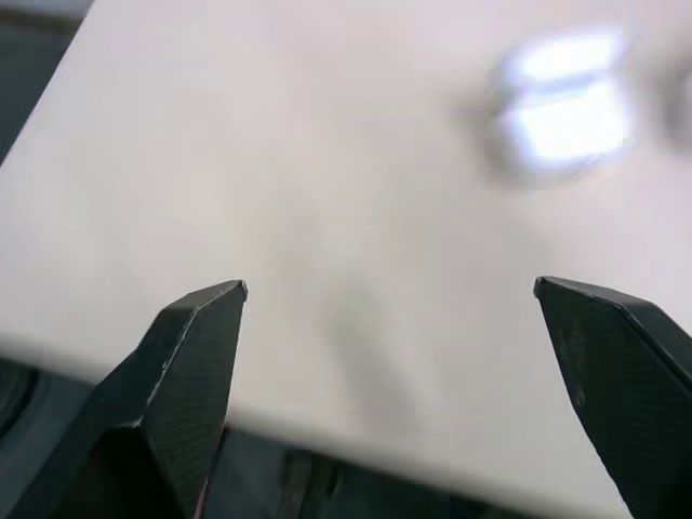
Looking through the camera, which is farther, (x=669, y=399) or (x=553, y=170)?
(x=553, y=170)

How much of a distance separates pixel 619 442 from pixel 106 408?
0.262 ft

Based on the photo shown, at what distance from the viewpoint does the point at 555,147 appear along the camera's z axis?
0.182m

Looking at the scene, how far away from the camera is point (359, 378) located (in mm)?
156

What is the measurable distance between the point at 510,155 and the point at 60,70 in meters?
0.242

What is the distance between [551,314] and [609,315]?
0.067 feet

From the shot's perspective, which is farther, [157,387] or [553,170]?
[553,170]

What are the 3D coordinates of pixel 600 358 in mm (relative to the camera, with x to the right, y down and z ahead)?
(46, 17, 75)

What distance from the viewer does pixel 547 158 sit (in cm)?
18.1

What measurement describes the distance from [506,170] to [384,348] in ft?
0.306

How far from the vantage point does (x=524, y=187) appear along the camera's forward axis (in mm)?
177

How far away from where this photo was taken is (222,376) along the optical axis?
0.084 meters

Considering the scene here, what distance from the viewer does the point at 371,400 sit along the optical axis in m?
0.153

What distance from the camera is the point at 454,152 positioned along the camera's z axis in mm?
186

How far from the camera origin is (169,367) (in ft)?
0.203

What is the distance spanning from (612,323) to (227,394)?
0.241ft

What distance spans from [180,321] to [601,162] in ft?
0.601

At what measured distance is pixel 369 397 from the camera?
0.503ft

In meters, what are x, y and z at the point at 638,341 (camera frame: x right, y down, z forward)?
(0.046, 0.012, 0.066)

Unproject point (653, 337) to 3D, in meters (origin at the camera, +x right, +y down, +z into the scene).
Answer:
(0.048, 0.011, 0.064)
